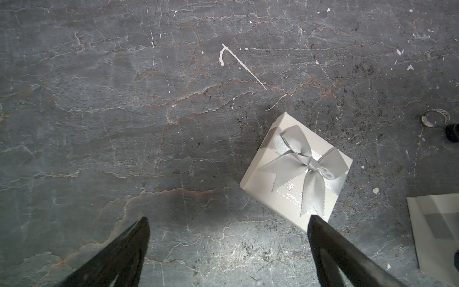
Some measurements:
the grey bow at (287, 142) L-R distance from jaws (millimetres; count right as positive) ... 50
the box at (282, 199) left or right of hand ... right
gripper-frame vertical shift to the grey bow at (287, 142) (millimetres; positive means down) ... -22
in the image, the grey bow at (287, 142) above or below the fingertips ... above
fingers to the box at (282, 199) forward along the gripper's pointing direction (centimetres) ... 3
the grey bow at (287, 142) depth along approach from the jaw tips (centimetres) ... 6
